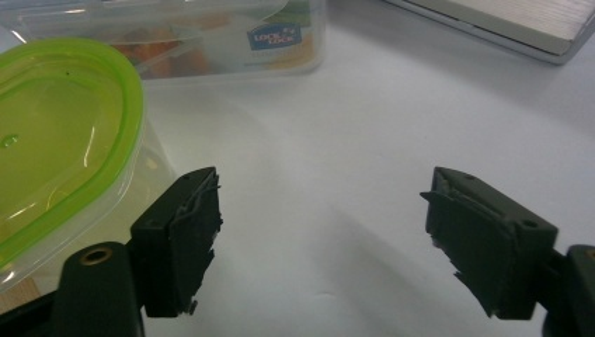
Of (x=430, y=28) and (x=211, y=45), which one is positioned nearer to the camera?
(x=211, y=45)

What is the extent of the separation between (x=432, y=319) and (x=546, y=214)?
0.072m

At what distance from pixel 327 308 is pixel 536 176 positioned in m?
0.117

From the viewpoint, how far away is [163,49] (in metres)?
0.175

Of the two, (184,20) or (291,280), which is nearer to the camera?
(291,280)

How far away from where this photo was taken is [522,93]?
16.9 centimetres

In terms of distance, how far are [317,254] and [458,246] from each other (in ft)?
0.225

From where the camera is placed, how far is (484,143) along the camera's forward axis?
156mm

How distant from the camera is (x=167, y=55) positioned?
0.179 m

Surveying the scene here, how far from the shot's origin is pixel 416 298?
125 mm

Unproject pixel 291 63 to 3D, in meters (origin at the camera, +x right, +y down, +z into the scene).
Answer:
(-0.004, -0.064, 0.188)

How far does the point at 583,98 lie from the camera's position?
0.163 meters

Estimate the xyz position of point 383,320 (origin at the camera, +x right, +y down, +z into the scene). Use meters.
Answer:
(0.035, 0.062, 0.123)

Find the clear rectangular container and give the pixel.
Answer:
(211, 35)

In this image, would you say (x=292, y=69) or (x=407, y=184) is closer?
(x=407, y=184)

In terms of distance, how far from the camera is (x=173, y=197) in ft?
0.259

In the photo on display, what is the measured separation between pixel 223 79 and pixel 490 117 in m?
0.160

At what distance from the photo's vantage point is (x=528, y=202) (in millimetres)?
140
